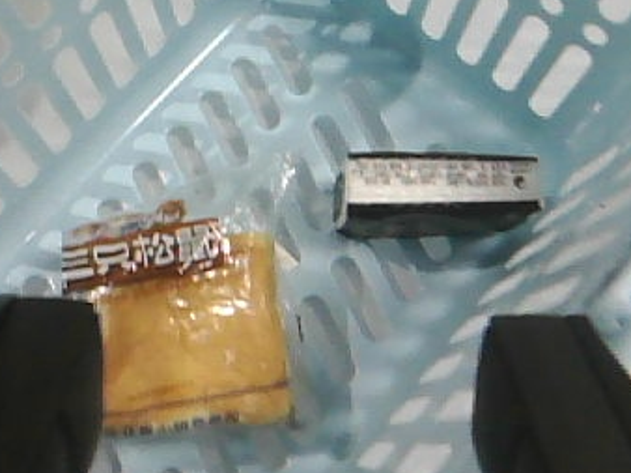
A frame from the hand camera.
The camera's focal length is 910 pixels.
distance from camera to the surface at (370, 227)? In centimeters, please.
36.2

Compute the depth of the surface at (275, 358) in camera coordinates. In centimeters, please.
32.6

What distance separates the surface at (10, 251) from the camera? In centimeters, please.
38.4

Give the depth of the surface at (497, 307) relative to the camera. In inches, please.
12.6

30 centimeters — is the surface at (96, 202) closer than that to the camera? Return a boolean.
false

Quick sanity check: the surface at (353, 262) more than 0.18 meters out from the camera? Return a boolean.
true

